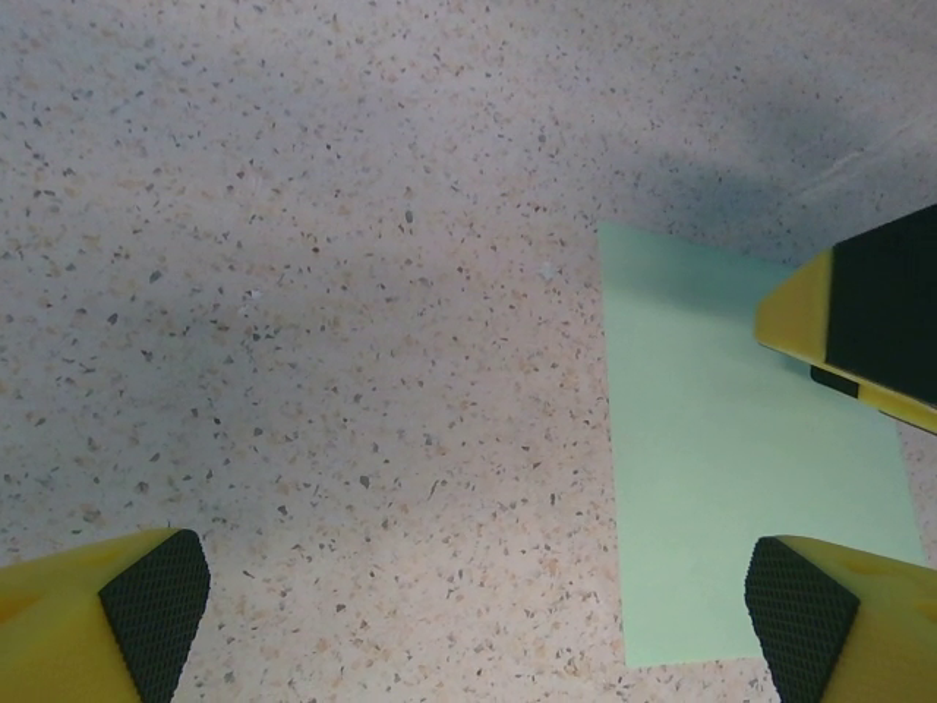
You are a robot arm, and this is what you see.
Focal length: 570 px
Side offset from my fingertips to the pale mint-green paper at x=737, y=453? Use a full sentence.
Relative to the jaws, the side-to-side position of the pale mint-green paper at x=737, y=453 is 12.0 cm right.

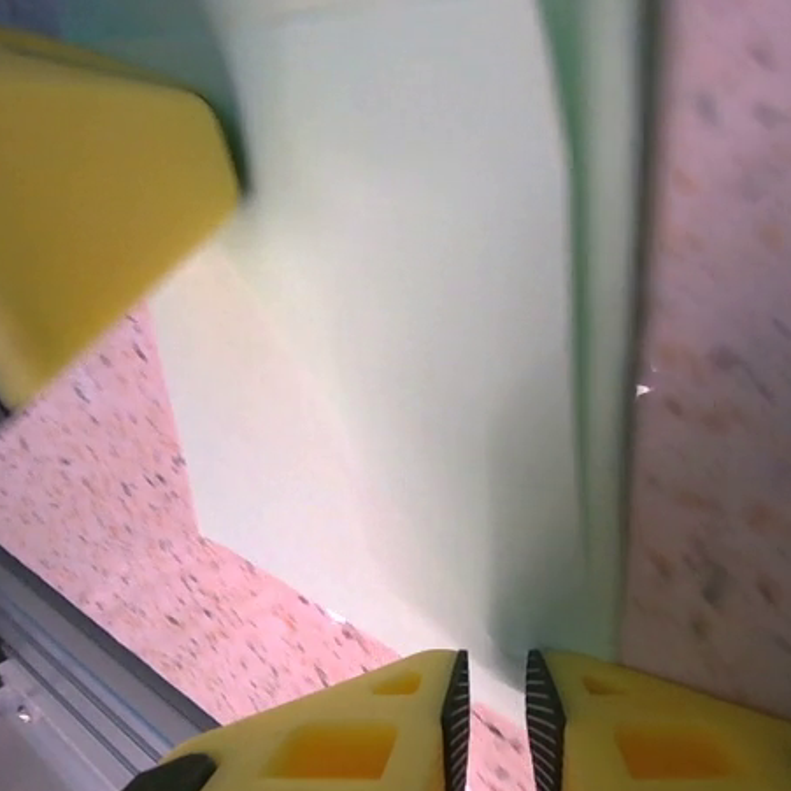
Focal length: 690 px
Side offset from my fingertips to the yellow block at x=81, y=174? Use a full sentence.
Relative to the jaws, the side-to-side position of the yellow block at x=81, y=174 is 4.5 cm left.

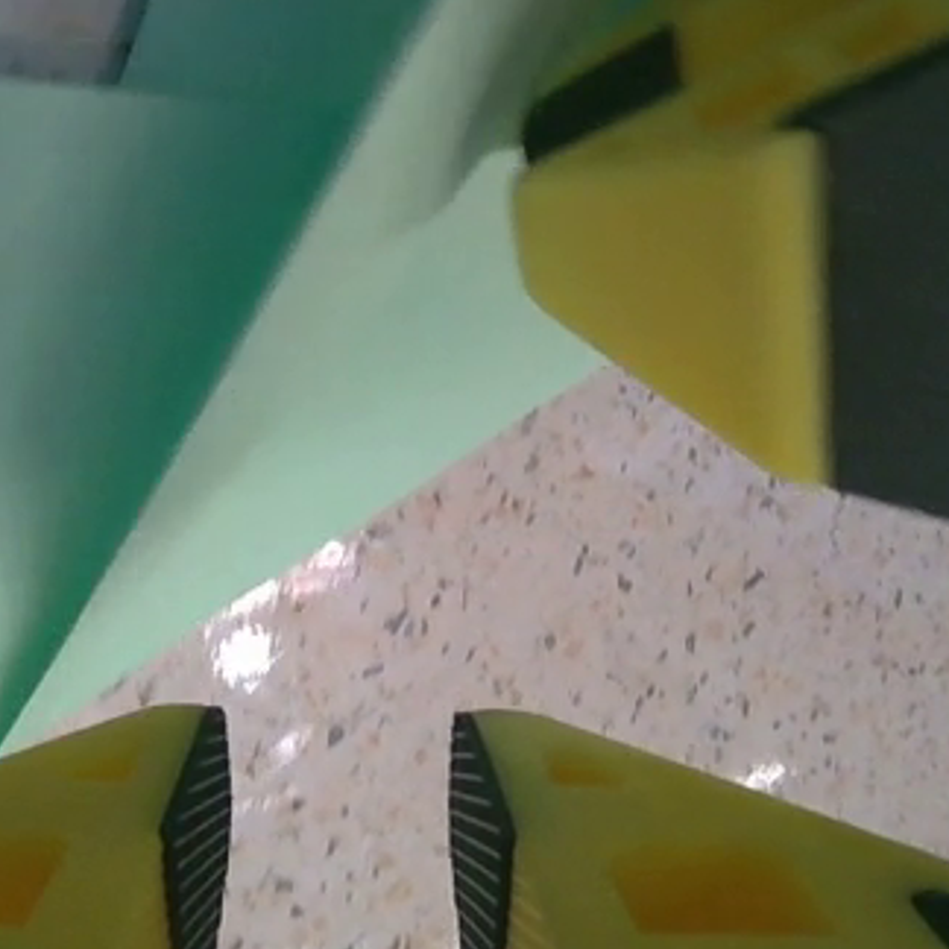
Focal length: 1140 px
Side offset from my fingertips to the pale mint-green paper at x=229, y=311? Use a full sentence.
Relative to the jaws, the side-to-side position of the pale mint-green paper at x=229, y=311 is 1.4 cm left.

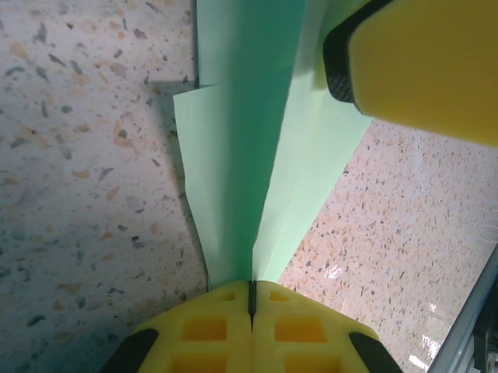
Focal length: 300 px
Side offset from my fingertips to the pale mint-green paper at x=268, y=143? Use a full sentence.
Relative to the jaws, the side-to-side position of the pale mint-green paper at x=268, y=143 is 0.4 cm right.

